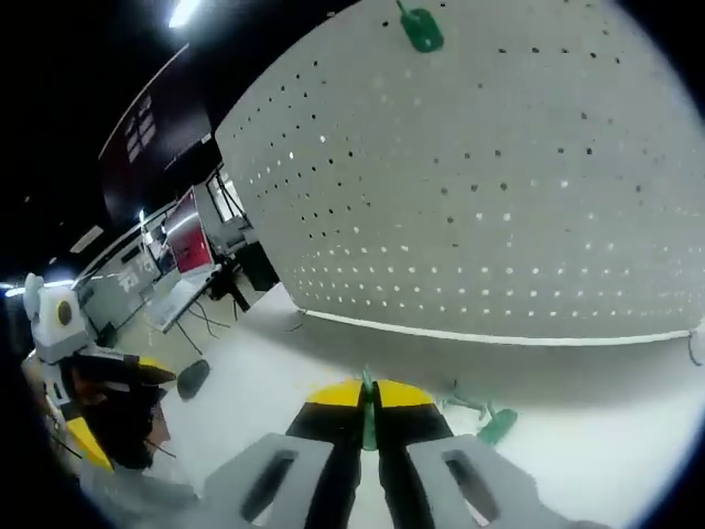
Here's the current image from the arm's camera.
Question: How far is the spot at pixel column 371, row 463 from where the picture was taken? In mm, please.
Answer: 167 millimeters.

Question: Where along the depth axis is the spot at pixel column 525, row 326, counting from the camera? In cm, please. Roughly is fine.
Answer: 20 centimeters.

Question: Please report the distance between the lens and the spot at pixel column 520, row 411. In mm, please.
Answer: 155 millimeters.

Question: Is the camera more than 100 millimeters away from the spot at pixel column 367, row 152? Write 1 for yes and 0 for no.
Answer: 1

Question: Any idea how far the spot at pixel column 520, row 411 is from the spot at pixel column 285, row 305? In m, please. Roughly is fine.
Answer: 0.47 meters.

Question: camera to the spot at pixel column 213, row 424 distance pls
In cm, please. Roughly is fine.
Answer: 24 centimeters.

